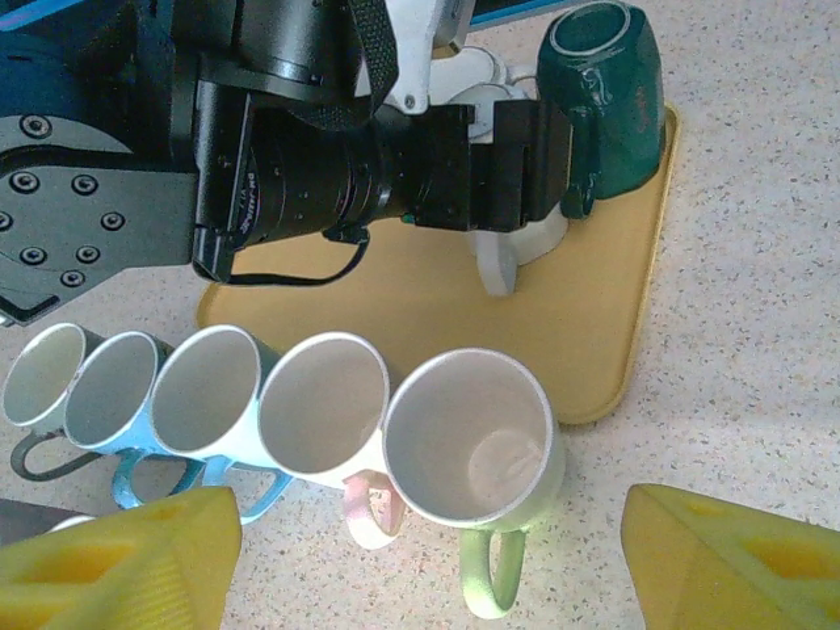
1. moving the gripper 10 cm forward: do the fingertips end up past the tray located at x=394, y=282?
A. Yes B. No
B. No
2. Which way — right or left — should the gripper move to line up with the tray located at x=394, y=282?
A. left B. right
A. left
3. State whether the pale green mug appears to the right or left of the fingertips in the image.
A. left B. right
B. right
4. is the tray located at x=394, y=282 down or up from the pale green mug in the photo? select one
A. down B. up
B. up
